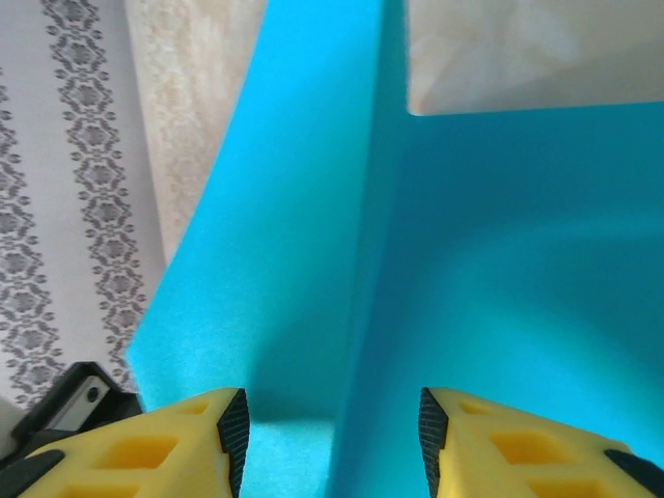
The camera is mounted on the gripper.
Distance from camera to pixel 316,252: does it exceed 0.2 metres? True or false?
False.
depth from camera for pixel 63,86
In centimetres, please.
Measured from the camera, pixel 63,86 is 59.7 centimetres away.
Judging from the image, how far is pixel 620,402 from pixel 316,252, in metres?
Taking depth into account, pixel 620,402 and pixel 316,252 are 0.076 metres apart.
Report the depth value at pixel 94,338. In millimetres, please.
Along the camera's viewing axis, pixel 94,338 is 658 millimetres out.
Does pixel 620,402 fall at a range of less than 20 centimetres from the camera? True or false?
True.
